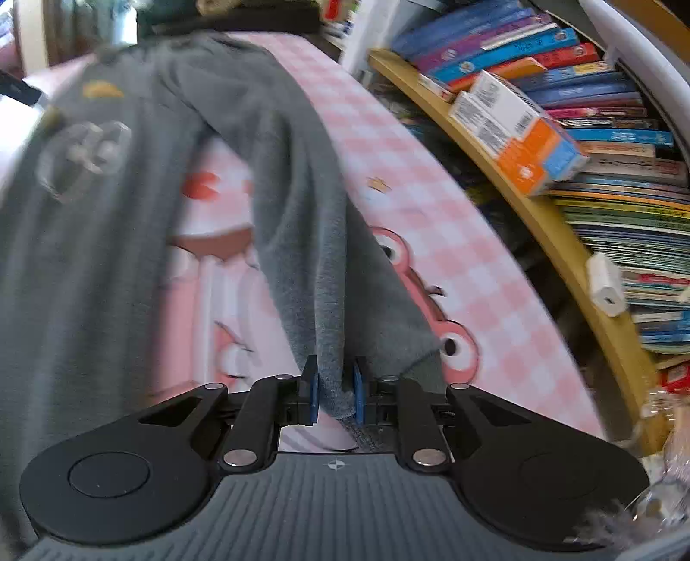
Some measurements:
Query: Find the distance between the spot at column 574, row 188 and the camera.
Result: about 27.2 cm
Query: How far apart, point to point, are the spot at column 574, row 188 and the spot at column 424, row 296?
Result: about 23.3 cm
Query: What's the z-distance of the spot at column 543, row 81 from the camera?
Result: about 25.8 cm
Query: If you measured from the camera, would the spot at column 481, row 302 or the spot at column 99, row 247 be closer?
Result: the spot at column 99, row 247
Query: In terms of distance to the camera, which is greater: the spot at column 435, row 451 or the spot at column 424, row 296?
Result: the spot at column 424, row 296
Query: i need the depth for the spot at column 493, row 39
Result: about 28.1 cm
